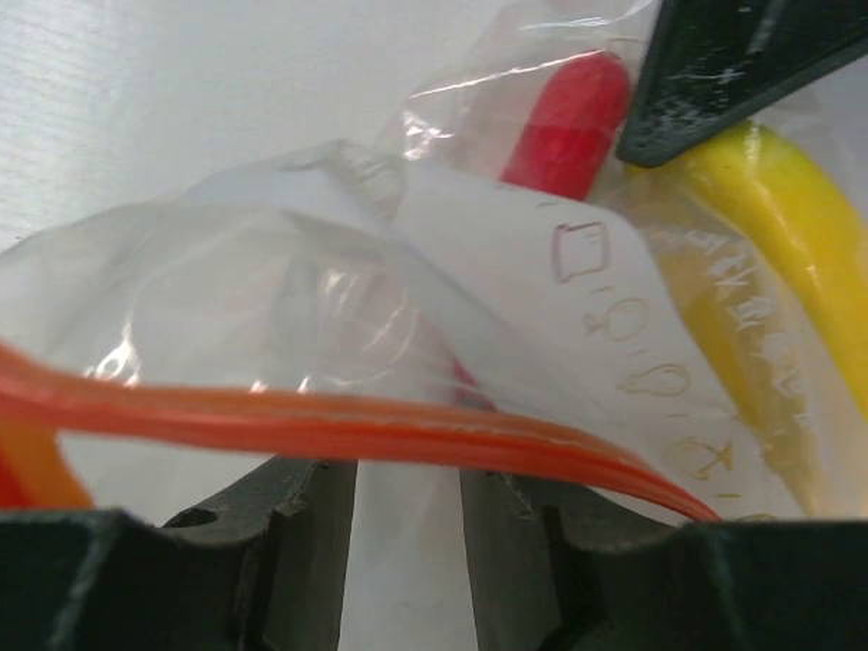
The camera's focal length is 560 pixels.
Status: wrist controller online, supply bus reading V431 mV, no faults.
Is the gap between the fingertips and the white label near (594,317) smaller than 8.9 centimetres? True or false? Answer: true
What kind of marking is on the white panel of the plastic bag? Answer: Small outline drawings of food
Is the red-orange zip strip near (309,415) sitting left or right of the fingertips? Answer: left
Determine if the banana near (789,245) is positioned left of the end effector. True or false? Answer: false
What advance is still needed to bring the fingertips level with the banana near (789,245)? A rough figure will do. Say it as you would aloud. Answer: four centimetres
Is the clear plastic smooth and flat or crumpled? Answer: The clear plastic is crumpled, with folds and creases.
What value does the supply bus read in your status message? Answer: The supply bus reads V431 mV.
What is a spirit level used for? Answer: A spirit level is used to check whether a surface is perfectly horizontal or vertical.
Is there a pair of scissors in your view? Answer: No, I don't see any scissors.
